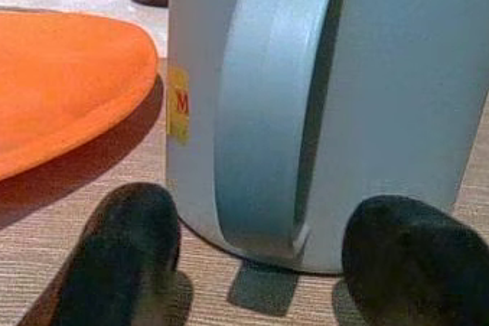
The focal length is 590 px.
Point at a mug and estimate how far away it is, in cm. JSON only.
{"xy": [341, 6], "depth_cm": 10.1}
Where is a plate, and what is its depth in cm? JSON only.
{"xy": [23, 100], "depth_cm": 21.1}
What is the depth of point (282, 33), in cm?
9.6
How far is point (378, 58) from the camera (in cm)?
10.5
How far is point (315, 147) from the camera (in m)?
0.112
